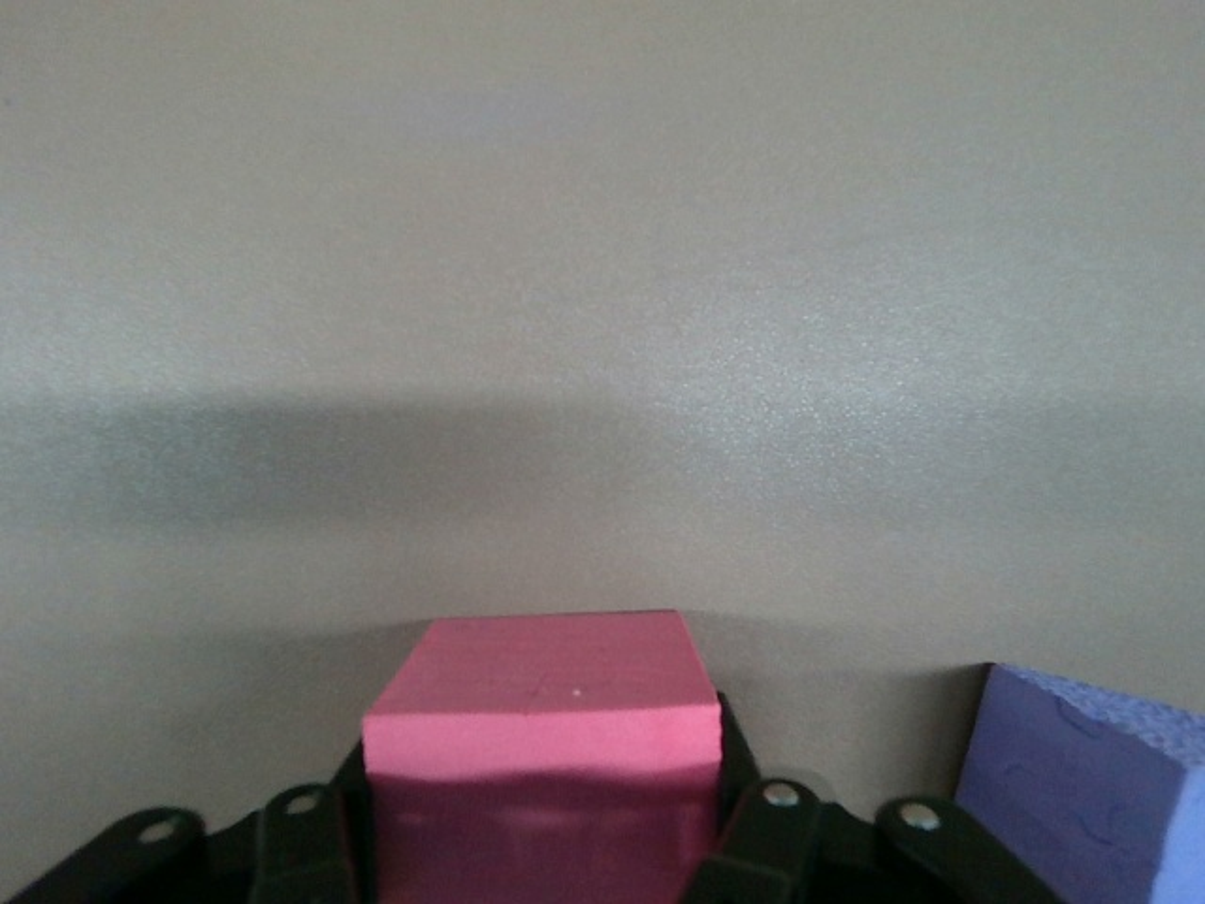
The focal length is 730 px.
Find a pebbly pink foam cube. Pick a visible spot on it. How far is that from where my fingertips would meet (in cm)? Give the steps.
Where the fingertips would meet: at (558, 720), depth ≈ 16.4 cm
Pebbly pink foam cube: at (541, 748), depth ≈ 11.9 cm
Ahead = object depth − fingertip depth = 11.9 − 16.4 = -4.5 cm
Right of the fingertips ≈ 0.0 cm
Down from the fingertips ≈ -1.2 cm
Straight-line distance = √(ahead² + right² + down²) = √((-4.5)² + 0.0² + (-1.2)²) = 4.7 cm
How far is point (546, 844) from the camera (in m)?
0.120
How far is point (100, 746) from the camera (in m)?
0.172
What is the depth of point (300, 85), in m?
0.167
